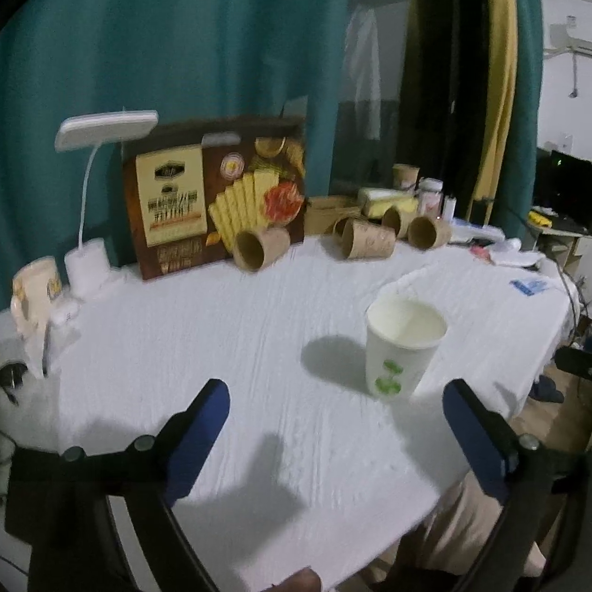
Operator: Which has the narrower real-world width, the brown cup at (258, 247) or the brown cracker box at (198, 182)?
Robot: The brown cup
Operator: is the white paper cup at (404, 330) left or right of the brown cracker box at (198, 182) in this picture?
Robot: Right
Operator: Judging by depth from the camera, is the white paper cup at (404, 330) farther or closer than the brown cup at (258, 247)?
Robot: Closer
